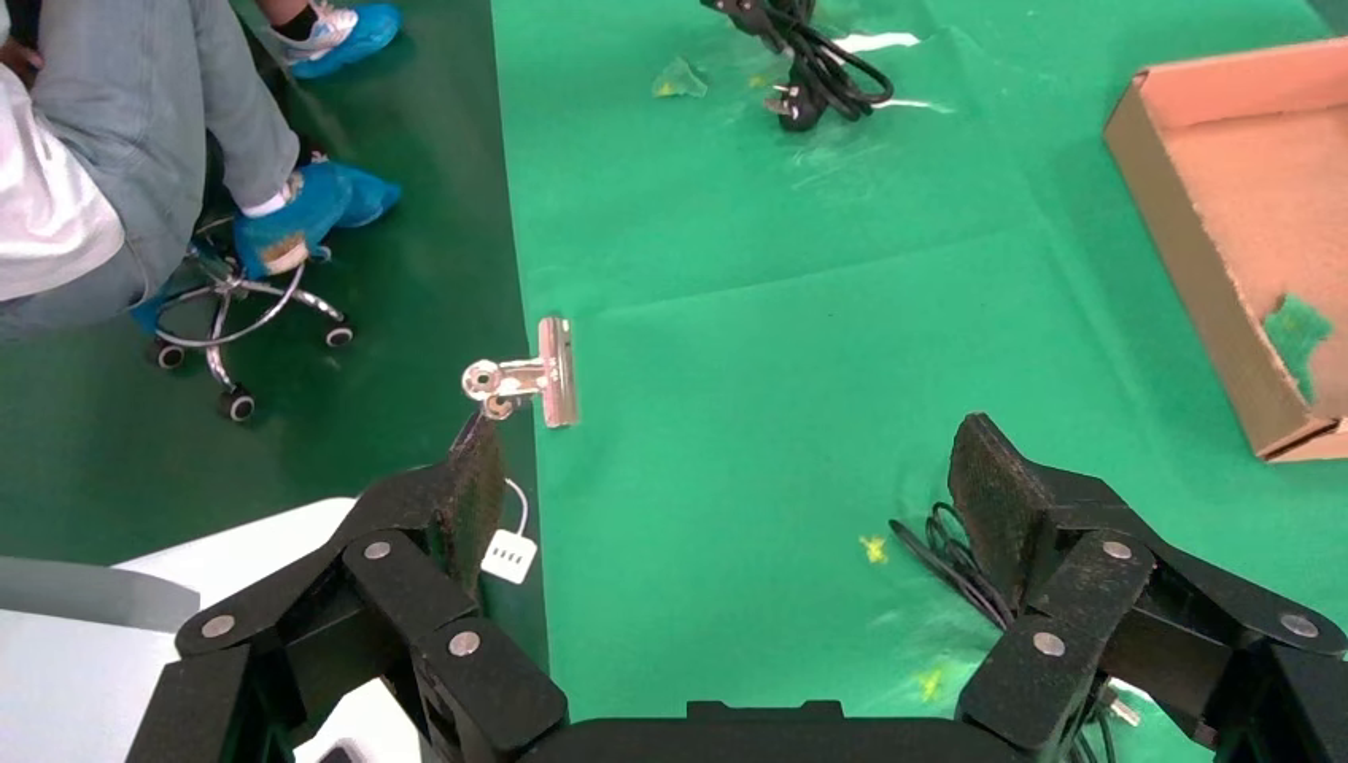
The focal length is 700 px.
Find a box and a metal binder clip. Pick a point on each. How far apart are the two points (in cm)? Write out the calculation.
Box: at (1227, 123), depth ≈ 43.8 cm
Metal binder clip: at (498, 382), depth ≈ 41.3 cm
Gap across the image ≈ 48.7 cm
Depth gap = 43.8 − 41.3 = 2.5 cm
Straight-line distance = √(gap across the image² + depth gap²) = √(48.7² + 2.5²) = 48.8 cm
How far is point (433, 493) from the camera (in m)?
0.12
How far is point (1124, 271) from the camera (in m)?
0.40
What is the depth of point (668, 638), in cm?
34.7
